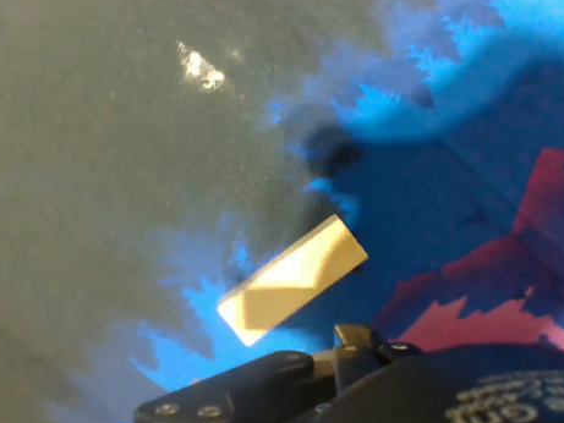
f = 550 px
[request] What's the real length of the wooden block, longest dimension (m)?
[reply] The longest side of the wooden block is approximately 0.079 m.
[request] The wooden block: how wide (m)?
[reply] Side to side, the width of the wooden block is about 0.028 m.
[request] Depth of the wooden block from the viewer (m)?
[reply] Measured from the camera, the wooden block is 0.281 m away.
